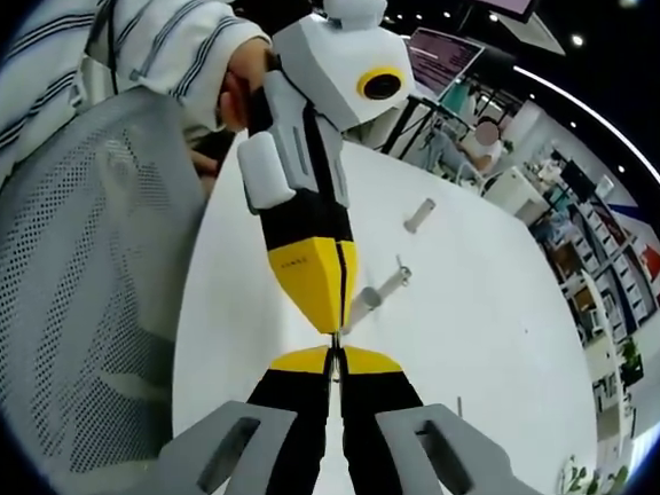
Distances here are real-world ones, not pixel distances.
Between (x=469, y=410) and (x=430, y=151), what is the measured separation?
2.148 metres

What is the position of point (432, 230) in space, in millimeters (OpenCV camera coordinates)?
(194, -31, 430)

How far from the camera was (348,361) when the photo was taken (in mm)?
96

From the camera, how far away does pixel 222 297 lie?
0.690 feet

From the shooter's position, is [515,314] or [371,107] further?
[515,314]

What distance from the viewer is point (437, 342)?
27.2 cm

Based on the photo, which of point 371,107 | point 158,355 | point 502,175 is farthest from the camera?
point 502,175

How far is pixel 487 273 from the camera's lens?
1.399 ft

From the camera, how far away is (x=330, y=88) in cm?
11.0

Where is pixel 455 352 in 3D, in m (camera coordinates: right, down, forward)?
(0.167, 0.142, 0.271)

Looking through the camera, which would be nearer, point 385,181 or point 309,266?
point 309,266

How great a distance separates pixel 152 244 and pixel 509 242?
0.837 m

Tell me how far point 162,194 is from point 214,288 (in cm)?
11.0

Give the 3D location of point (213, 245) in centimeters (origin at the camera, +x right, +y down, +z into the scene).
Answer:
(-12.5, -0.1, 23.9)

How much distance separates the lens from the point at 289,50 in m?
0.092

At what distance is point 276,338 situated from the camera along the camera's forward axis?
0.208 metres

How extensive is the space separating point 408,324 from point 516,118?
19.664 feet

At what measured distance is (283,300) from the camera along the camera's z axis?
234 mm

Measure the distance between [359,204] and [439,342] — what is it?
241 millimetres

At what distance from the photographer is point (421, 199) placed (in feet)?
1.613

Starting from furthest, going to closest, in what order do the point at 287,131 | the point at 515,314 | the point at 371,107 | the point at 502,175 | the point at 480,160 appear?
the point at 502,175, the point at 480,160, the point at 515,314, the point at 371,107, the point at 287,131

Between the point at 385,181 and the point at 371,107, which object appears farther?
the point at 385,181

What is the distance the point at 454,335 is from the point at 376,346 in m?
0.135
